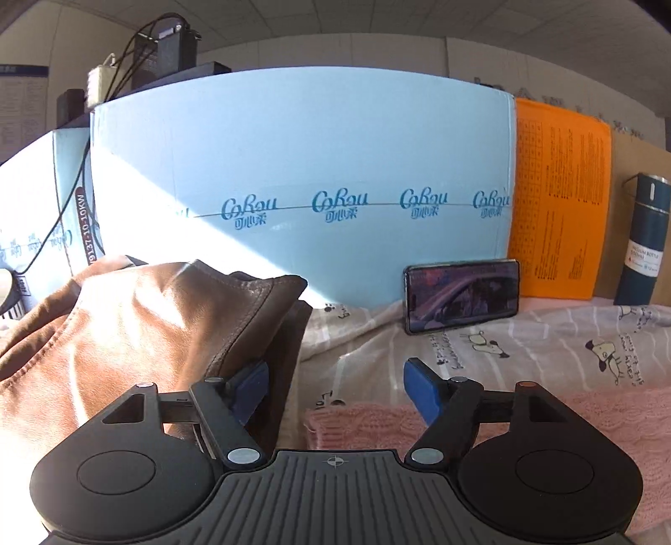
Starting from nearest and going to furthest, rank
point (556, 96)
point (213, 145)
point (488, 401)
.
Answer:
point (488, 401)
point (213, 145)
point (556, 96)

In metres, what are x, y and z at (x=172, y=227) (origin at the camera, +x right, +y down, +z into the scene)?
(-0.160, -0.060, 0.272)

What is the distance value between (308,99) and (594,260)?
45.1 centimetres

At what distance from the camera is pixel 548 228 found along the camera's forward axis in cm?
36.2

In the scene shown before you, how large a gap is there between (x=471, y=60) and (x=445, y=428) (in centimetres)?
434.6

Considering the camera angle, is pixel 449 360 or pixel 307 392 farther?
pixel 449 360

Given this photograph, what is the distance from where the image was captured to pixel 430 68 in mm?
3043

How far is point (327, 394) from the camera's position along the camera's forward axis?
218 millimetres

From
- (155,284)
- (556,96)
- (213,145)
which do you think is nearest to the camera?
(155,284)

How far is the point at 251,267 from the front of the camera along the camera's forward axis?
0.297 metres

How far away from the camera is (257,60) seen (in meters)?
3.073

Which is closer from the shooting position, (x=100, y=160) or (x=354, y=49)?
(x=100, y=160)

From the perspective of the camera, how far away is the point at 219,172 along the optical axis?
0.853ft

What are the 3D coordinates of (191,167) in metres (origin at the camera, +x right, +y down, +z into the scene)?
(-0.135, -0.113, 0.254)

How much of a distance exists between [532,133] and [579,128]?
85 mm

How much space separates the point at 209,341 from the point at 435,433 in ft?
0.469

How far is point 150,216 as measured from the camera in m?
0.264

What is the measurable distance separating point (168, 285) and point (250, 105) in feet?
0.572

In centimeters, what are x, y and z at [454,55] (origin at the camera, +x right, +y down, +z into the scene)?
(146.9, -290.2, 287.7)

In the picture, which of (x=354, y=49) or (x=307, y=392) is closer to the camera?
(x=307, y=392)

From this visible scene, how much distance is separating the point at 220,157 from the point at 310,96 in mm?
100

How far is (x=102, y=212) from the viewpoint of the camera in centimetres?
25.3

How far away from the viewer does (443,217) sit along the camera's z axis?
12.10 inches
